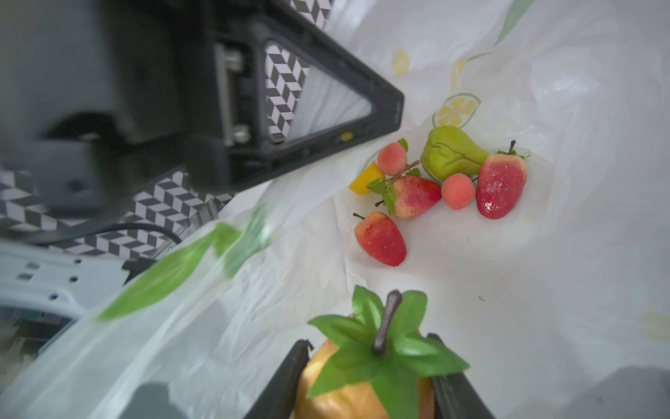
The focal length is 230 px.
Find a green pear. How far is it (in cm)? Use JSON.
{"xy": [451, 154], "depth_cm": 28.5}
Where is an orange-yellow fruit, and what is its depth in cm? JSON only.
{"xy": [348, 395], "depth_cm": 6.5}
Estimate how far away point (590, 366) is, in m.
0.19
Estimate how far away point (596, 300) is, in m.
0.21
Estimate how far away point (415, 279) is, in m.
0.28
